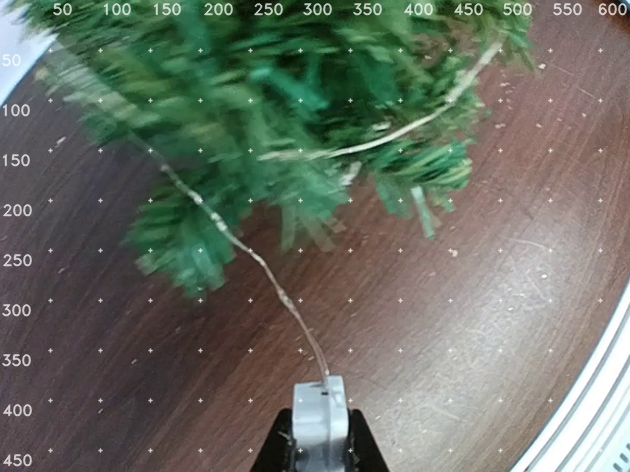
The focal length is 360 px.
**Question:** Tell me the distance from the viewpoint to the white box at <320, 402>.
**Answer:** 3.2 inches

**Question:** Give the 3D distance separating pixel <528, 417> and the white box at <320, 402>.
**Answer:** 9.5 inches

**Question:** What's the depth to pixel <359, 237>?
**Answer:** 10.3 inches

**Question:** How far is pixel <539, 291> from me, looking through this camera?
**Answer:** 9.5 inches

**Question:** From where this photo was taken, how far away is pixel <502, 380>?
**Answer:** 9.1 inches

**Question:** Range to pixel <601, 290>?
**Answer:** 9.3 inches

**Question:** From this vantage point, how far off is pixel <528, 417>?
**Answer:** 8.7 inches

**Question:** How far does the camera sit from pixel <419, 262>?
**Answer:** 10.0 inches

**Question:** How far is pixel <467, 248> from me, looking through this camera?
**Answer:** 10.0 inches

